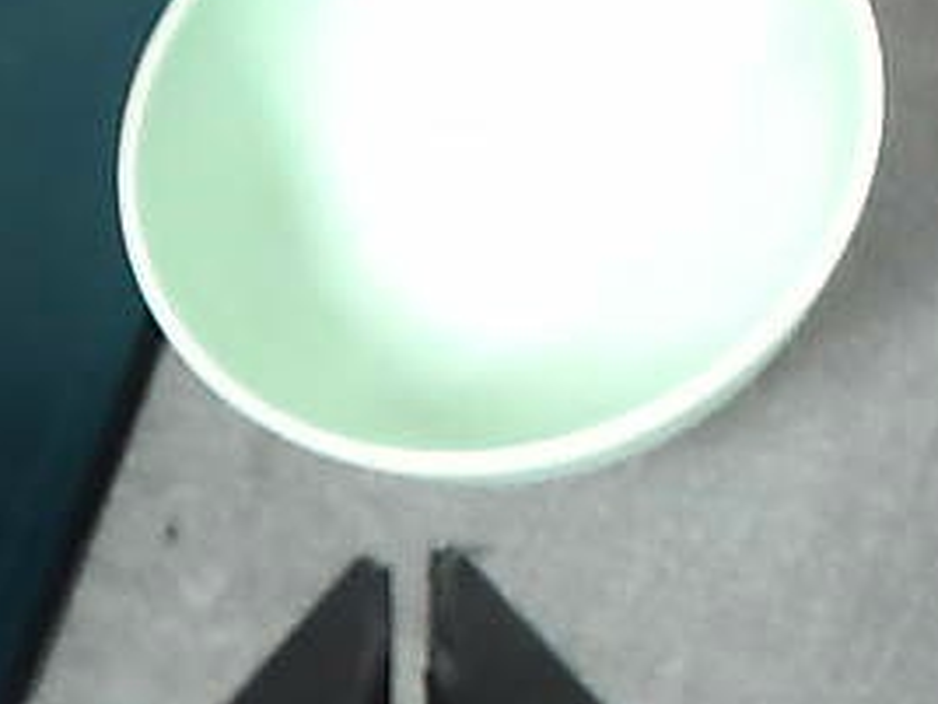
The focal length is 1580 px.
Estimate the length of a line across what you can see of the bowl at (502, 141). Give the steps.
Actual size ≈ 13.4 cm
Edge pixels: (124, 141), (876, 141)
Size in pixels = 876 - 124 = 752 px
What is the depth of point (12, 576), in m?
0.312
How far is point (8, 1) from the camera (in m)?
0.386
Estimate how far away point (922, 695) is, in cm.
26.9
